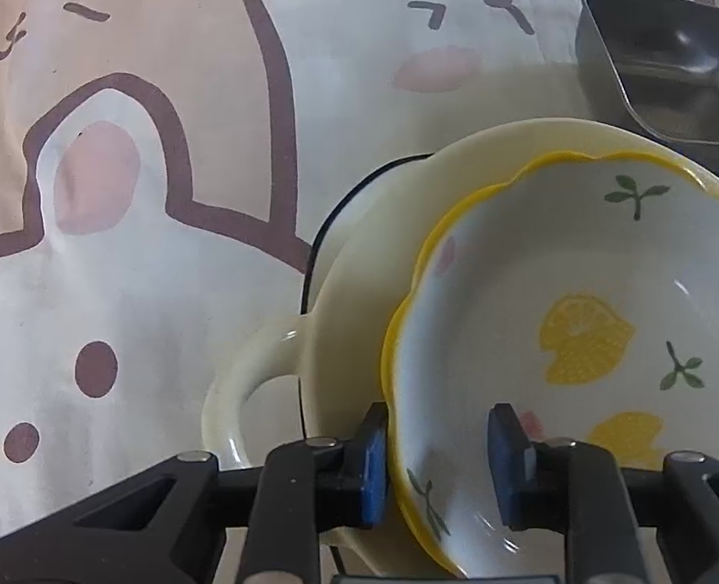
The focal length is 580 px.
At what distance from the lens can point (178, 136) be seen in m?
0.254

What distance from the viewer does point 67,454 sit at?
0.198 m

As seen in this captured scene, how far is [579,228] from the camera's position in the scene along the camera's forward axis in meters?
0.172

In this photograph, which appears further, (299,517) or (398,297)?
(398,297)

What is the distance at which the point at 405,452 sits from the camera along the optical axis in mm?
132

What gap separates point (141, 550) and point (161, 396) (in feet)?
0.485

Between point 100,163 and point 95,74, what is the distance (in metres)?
0.060

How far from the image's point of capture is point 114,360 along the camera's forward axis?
8.37 inches

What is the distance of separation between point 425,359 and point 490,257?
37 millimetres

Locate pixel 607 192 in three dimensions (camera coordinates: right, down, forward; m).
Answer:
(0.077, -0.031, 0.168)

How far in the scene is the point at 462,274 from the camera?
0.159 metres

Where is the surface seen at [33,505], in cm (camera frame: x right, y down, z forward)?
(-12.9, 8.1, 18.9)

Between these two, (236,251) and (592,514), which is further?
(236,251)

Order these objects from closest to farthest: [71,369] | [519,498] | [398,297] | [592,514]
[592,514]
[519,498]
[398,297]
[71,369]

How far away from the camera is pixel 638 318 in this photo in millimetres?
175

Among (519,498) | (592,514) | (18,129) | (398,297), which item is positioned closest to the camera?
(592,514)

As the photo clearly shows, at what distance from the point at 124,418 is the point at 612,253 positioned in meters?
0.184

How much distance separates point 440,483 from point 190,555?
81 millimetres

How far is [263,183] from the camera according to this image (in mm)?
246

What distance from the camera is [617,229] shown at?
173mm

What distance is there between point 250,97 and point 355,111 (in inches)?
2.02

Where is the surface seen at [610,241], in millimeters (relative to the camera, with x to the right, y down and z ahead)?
(80, -16, 174)

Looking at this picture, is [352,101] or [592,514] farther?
[352,101]
